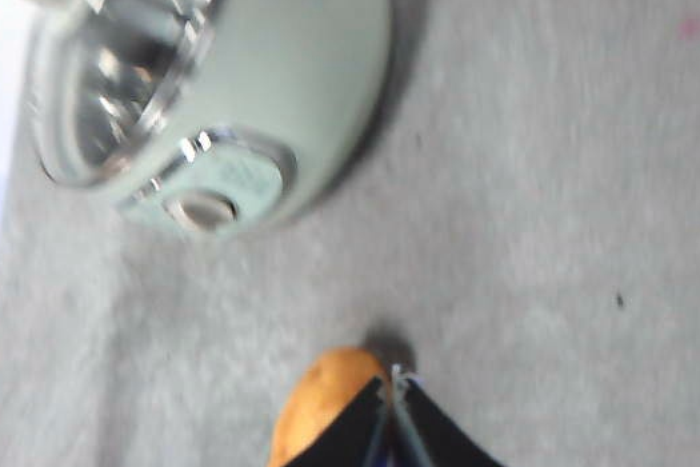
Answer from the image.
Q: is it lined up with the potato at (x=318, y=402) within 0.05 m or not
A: nope
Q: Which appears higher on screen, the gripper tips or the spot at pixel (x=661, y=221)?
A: the spot at pixel (x=661, y=221)
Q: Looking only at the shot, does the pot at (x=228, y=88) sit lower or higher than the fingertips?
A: higher
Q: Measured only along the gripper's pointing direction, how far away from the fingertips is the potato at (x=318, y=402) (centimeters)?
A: 15.9 cm
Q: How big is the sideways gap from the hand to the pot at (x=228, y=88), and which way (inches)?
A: left: 3.4 in
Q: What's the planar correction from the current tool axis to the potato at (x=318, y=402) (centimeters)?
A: left: 4.2 cm and down: 10.8 cm
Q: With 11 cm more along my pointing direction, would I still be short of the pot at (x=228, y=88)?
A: yep
